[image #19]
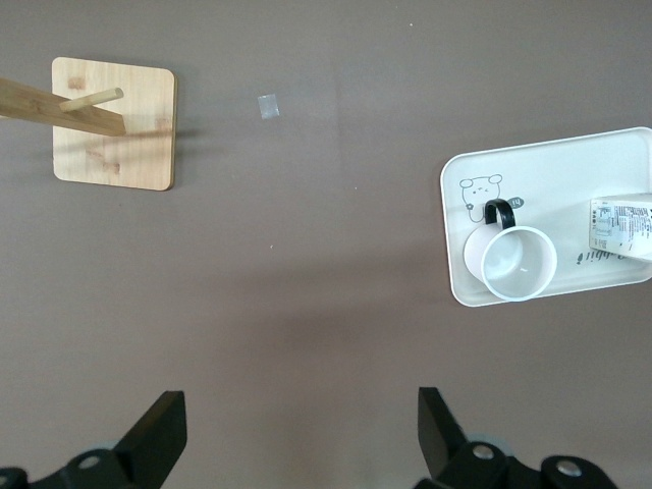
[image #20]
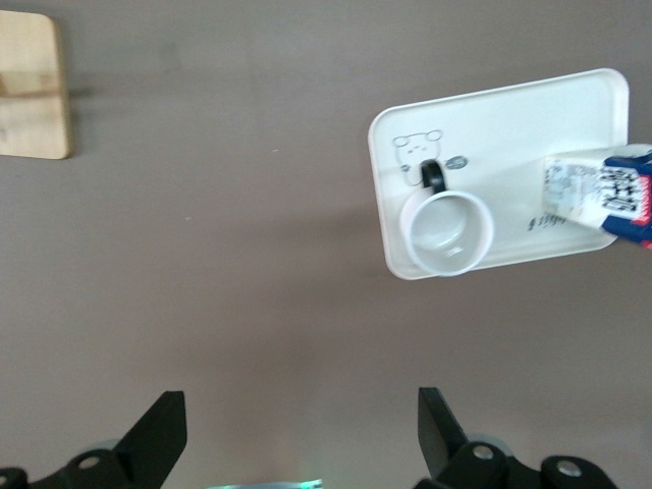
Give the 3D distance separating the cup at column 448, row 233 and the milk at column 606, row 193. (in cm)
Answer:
Roughly 17.6 cm.
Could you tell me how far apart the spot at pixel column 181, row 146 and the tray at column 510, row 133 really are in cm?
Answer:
I'd say 40.4 cm.
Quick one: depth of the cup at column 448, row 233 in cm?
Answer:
51.3 cm from the camera.
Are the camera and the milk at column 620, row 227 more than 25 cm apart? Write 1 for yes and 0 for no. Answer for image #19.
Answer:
1
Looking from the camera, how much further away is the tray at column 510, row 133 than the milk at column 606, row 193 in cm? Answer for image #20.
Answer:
The tray at column 510, row 133 is 8.2 cm farther back.
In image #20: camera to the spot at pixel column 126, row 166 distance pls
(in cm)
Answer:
It's roughly 49.2 cm from the lens.
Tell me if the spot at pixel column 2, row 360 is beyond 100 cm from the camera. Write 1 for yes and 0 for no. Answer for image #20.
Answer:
0
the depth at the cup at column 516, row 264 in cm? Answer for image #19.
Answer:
I'd estimate 56.9 cm.
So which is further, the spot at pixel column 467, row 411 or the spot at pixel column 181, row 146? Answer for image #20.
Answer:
The spot at pixel column 467, row 411 is further away.
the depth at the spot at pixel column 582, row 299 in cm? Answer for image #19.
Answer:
That's 57.8 cm.
